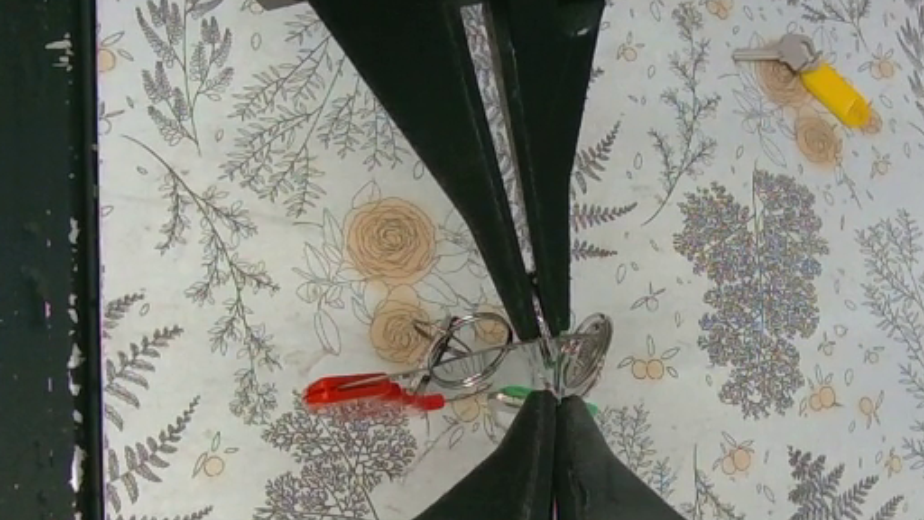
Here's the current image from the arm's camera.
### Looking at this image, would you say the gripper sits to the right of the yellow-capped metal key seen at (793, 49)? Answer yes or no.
No

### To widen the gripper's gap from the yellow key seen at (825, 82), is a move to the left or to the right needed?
Left

